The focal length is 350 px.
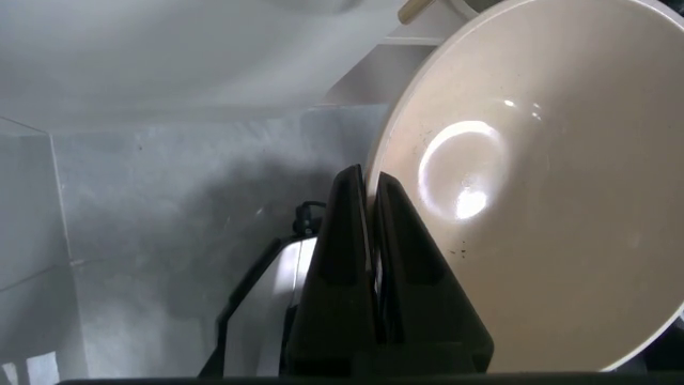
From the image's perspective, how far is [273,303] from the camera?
531 mm

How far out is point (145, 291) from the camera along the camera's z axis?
26.30 inches

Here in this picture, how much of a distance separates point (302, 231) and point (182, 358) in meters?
0.393

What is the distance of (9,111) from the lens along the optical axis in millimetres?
401

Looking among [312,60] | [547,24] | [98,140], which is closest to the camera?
[547,24]

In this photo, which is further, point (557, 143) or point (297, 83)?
point (297, 83)

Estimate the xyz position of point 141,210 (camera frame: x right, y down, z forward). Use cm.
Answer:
(-38.0, 2.2, 65.9)

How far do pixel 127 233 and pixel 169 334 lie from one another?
8.44 inches

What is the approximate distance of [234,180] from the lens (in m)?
0.719

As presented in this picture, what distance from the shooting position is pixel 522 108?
0.612ft

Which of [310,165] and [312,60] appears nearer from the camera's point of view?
[312,60]

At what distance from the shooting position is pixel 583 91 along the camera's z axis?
0.176 m

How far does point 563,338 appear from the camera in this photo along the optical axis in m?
0.173

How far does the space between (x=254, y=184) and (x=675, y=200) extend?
0.664m

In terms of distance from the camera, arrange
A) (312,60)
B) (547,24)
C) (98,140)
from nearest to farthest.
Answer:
(547,24), (312,60), (98,140)

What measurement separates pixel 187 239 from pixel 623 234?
0.685 m

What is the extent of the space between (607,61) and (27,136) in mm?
716

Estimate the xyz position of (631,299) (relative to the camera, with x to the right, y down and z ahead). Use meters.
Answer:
(0.142, 0.050, 0.170)

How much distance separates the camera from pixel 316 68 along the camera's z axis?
16.46 inches

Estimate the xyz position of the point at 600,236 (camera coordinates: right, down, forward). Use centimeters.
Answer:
(13.9, 2.0, 18.6)

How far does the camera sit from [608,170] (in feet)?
0.602

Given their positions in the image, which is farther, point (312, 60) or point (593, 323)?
point (312, 60)

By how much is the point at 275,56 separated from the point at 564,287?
323mm
